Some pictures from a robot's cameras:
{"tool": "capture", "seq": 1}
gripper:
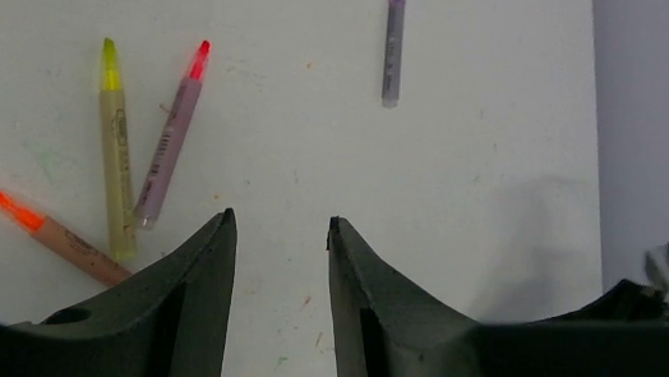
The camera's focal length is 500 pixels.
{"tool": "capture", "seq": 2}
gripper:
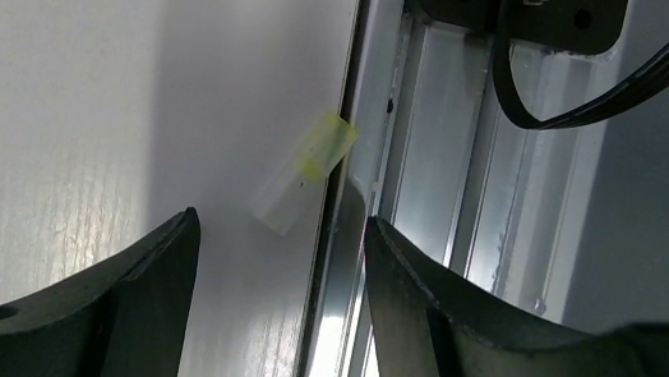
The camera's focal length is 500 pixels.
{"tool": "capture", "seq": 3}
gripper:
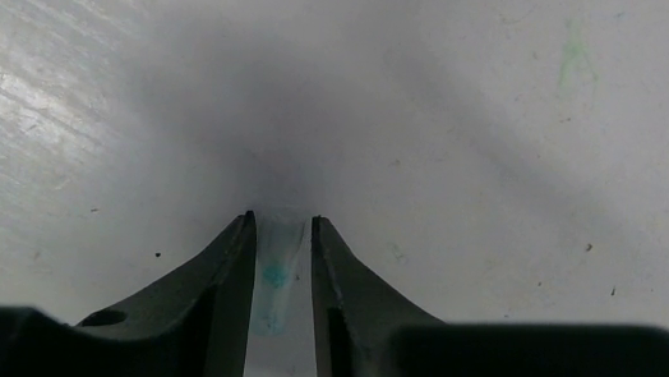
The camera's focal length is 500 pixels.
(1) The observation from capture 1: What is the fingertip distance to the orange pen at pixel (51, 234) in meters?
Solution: Approximately 0.126 m.
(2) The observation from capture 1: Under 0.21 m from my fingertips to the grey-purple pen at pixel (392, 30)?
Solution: nope
